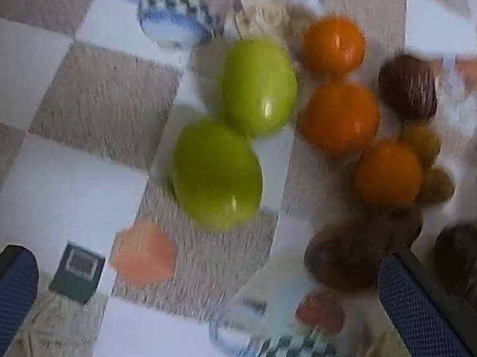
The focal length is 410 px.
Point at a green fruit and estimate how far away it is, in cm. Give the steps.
Pixel: (218, 184)
Edges: (189, 124), (239, 223)
Apparent size = sqrt((239 - 189)**2 + (223 - 124)**2) = 111 px
True size ~ 4.8 cm
Distance = focal length * true size / apparent size = 410 * 4.8 / 111 = 17.7 cm
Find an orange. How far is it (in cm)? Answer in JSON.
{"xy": [340, 118], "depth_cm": 19.2}
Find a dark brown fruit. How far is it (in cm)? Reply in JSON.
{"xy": [407, 79], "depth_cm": 21.2}
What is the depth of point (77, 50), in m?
0.22
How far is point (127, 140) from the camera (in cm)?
20.2
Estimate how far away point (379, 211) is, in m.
0.19
